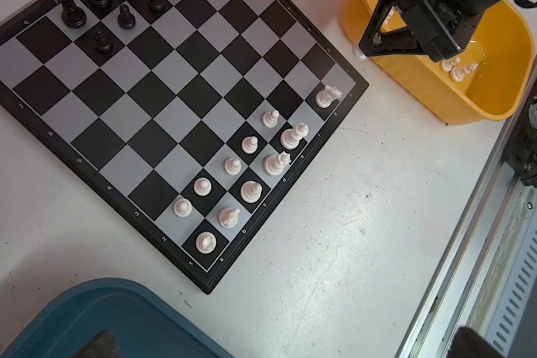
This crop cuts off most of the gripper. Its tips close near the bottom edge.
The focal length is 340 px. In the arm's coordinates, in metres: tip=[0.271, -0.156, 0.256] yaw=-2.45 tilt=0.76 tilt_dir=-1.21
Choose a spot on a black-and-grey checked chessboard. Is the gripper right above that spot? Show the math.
Black-and-grey checked chessboard: pixel (144, 116)
Going straight down, the gripper lands at: (202, 281)
Gap right in the image ≈ -0.059 m
Gap up in the image ≈ 0.141 m
Image right, in the arm's axes = (cos(yaw), sin(yaw)) = (cos(-2.45), sin(-2.45)) = (-0.770, -0.638)
Image up, in the arm's axes = (-sin(yaw), cos(yaw)) = (0.638, -0.770)
Move = gap right * image right + gap up * image up = -0.059 * (-0.770, -0.638) + 0.141 * (0.638, -0.770) = (0.135, -0.071) m
Target = tip + move = (0.271, -0.156) + (0.135, -0.071) = (0.406, -0.227) m
Distance to move = sqrt(0.135^2 + (-0.071)^2) = 0.153 m
Lined up (within 0.02 m)? 0.153 >= 0.02, so no
